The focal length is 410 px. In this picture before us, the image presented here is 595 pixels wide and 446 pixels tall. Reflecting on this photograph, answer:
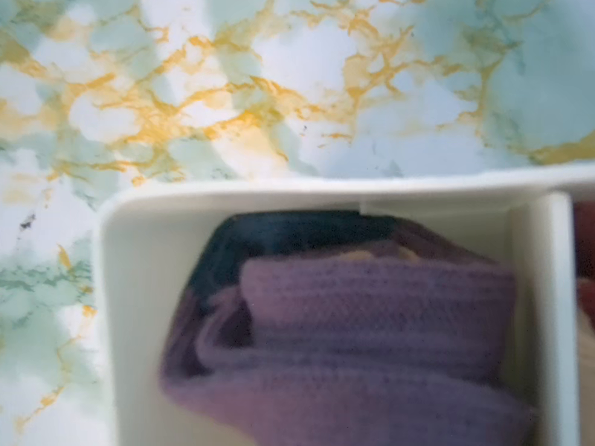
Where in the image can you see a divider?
(552,372)

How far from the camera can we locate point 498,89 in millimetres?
110

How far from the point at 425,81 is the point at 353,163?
0.031 metres

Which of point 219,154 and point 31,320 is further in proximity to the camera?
point 31,320

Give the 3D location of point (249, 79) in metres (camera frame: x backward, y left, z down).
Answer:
(-0.144, 0.014, -0.044)

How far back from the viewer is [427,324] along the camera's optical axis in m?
0.060

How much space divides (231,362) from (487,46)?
4.11 inches

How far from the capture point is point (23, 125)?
186mm

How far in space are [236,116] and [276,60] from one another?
22mm

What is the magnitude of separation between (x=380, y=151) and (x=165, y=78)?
0.082m

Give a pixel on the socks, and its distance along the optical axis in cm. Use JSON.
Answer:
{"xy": [366, 353], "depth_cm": 6.2}

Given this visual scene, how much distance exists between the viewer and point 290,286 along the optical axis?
0.218ft

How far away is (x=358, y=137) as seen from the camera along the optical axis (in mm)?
127

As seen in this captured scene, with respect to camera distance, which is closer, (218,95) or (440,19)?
(440,19)

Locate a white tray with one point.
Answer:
[112,402]

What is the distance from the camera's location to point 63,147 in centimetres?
17.8

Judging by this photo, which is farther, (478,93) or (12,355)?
(12,355)

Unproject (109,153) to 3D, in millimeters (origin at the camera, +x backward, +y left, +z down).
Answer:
(-169, 66, -23)

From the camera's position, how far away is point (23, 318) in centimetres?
18.5

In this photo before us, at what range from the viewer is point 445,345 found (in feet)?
0.198
